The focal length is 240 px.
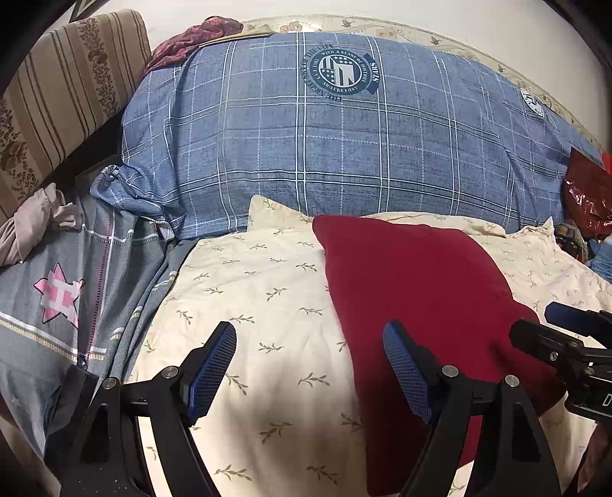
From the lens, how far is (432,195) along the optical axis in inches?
15.45

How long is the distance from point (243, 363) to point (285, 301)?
8.2 cm

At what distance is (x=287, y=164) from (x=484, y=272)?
1.137 feet

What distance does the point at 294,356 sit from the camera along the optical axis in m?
0.188

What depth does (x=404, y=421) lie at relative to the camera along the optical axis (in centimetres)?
10.3

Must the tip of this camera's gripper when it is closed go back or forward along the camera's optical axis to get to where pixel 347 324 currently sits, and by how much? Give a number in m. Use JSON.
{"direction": "forward", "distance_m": 0.034}

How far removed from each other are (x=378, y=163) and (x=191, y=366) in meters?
0.416

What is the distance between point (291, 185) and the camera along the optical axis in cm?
39.9

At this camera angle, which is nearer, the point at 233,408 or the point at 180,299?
the point at 233,408

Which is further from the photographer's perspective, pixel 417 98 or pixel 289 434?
pixel 417 98

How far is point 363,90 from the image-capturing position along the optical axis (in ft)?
1.164

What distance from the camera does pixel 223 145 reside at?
386 mm

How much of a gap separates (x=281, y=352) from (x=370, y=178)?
32.9cm

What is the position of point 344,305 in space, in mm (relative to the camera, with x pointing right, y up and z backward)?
(27, -34, -176)

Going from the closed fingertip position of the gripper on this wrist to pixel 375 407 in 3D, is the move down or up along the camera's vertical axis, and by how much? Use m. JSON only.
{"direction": "down", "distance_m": 0.053}

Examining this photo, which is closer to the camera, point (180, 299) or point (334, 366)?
point (334, 366)

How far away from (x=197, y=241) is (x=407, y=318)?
0.362 metres

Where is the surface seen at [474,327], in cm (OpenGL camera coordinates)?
(12.6, -5.0, -14.0)

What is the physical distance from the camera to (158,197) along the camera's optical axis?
379 millimetres

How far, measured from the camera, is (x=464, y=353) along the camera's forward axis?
0.126 metres

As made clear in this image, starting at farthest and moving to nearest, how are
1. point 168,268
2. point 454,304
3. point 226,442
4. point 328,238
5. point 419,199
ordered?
point 419,199 > point 168,268 > point 328,238 > point 454,304 > point 226,442

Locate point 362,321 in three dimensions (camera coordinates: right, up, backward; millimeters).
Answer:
(39, -43, -159)

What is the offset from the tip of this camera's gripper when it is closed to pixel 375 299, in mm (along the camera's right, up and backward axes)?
(50, 6, -40)

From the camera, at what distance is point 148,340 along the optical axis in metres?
0.201

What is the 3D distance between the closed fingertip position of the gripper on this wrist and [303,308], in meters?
0.104

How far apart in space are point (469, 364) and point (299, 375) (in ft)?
0.422

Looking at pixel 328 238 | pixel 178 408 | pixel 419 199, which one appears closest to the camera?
pixel 178 408
